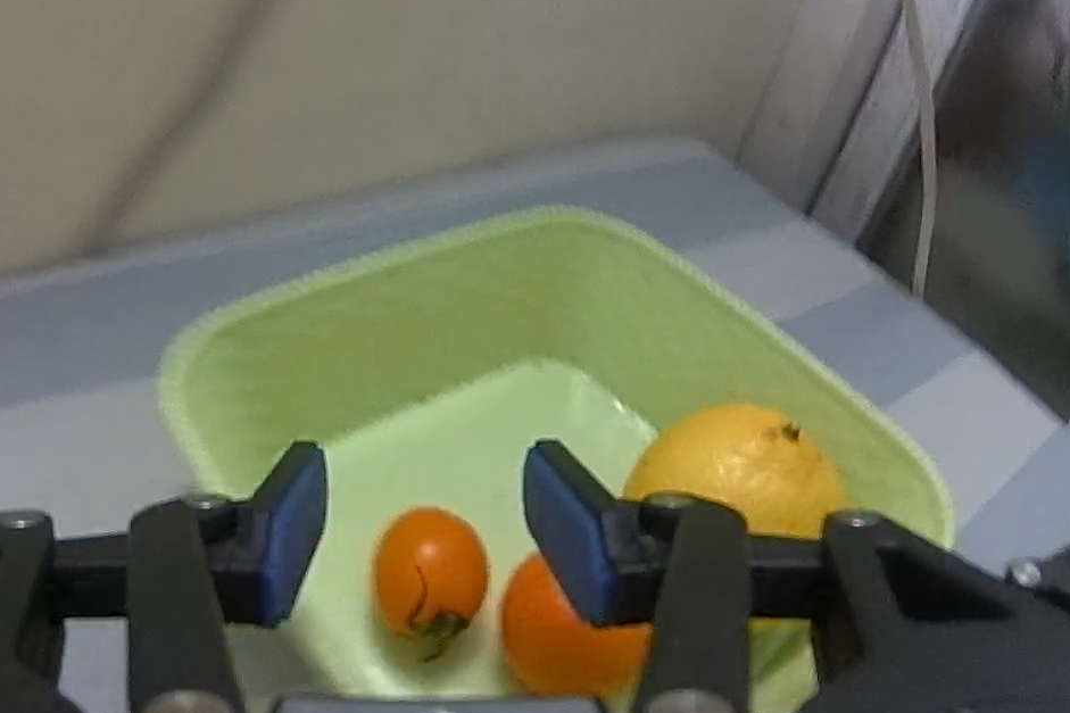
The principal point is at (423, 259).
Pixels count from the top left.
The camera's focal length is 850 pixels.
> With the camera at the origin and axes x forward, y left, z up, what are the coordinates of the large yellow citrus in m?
0.195, -0.074, -0.049
